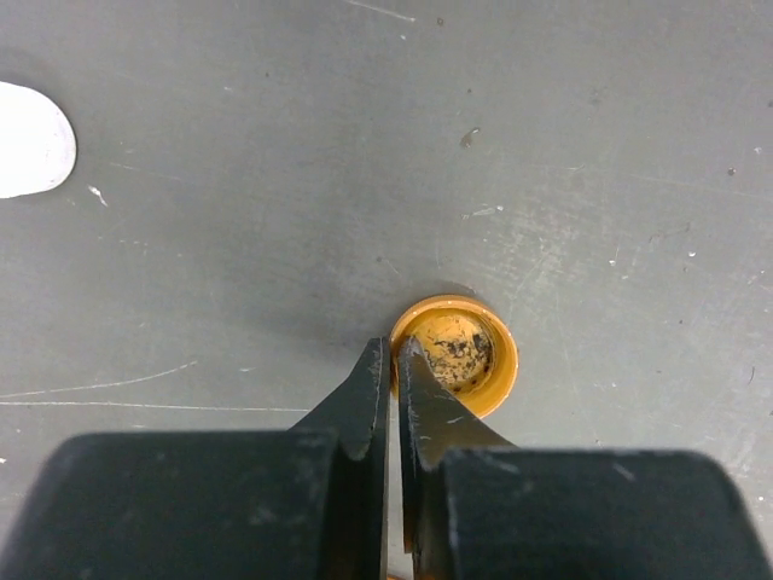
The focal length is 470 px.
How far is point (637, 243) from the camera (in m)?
0.14
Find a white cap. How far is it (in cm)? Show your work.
Position in the image: (29, 139)
Opposite edges: (38, 92), (38, 192)
Apparent span = 192 - 92 = 100 px
Real span: about 2.8 cm
Depth = focal length * real span / apparent span = 470 * 2.8 / 100 = 13.2 cm
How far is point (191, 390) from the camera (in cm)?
16.2
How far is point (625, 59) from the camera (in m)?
0.13
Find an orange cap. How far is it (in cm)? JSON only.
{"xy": [458, 353], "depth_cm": 15.3}
